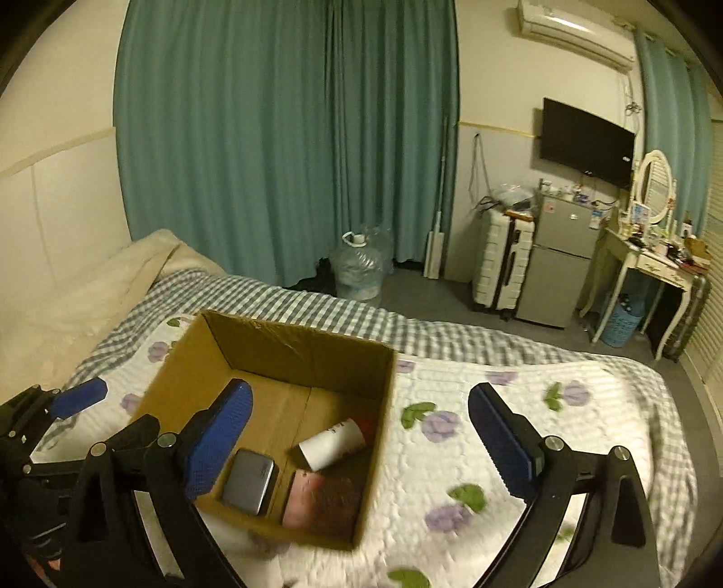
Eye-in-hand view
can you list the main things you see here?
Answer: there's a bed, an open cardboard box with a few items in it, curtains, a big clear jug, a suitcase, a small fridge, a wall-mounted screen, an air conditioner and a dressing table with a mirror.
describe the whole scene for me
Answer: this is a bedroom seen from above a bed with a floral quilt and checkered edging, where an open box with a few items sits near some black gripper jaws with blue pads. behind the bed are long teal curtains and a large clear jug on the floor. over on the right there's a light-coloured suitcase, a small grey fridge, a screen on the wall and a cluttered white dressing table.
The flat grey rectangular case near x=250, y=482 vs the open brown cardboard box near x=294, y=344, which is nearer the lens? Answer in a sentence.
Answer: Looking at the flat grey rectangular case near x=250, y=482 and the open brown cardboard box near x=294, y=344, what sits nearer the lens is the flat grey rectangular case.
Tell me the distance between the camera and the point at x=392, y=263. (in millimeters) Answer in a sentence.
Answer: The distance between the lens and the point at x=392, y=263 is 2180 mm.
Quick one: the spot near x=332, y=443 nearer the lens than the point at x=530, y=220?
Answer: Yes.
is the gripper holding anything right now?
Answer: no, the gripper on the right is open and doesn't have anything between its jaws.
